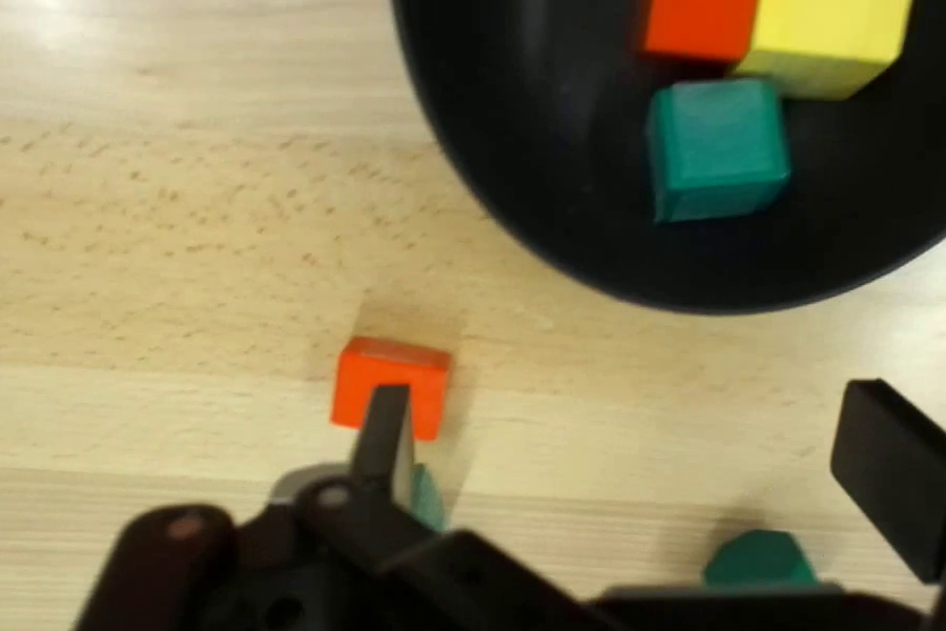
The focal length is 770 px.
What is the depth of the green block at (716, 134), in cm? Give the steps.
True span ≈ 4.0 cm
Edges: (711, 81), (725, 216)
Apparent span = √((725 − 711)² + (216 − 81)²) = 136 px
Depth = focal length × true span ÷ apparent span = 770 × 4.0 ÷ 136 = 22.6 cm
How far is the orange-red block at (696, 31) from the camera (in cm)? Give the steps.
True span ≈ 2.9 cm
Edges: (645, 31), (752, 31)
Apparent span = 752 − 645 = 107 px
Depth = focal length × true span ÷ apparent span = 770 × 2.9 ÷ 107 = 20.9 cm
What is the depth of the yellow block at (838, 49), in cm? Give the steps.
True span ≈ 3.9 cm
Edges: (749, 49), (900, 49)
Apparent span = 900 − 749 = 151 px
Depth = focal length × true span ÷ apparent span = 770 × 3.9 ÷ 151 = 19.9 cm
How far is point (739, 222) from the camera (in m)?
0.247
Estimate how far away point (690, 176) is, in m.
0.221
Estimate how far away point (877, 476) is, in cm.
14.7
